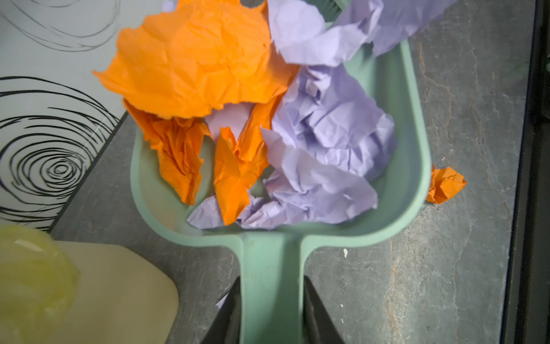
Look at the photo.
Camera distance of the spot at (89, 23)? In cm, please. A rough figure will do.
37
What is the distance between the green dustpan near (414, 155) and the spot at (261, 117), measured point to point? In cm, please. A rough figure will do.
7
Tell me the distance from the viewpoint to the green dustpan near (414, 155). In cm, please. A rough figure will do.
9
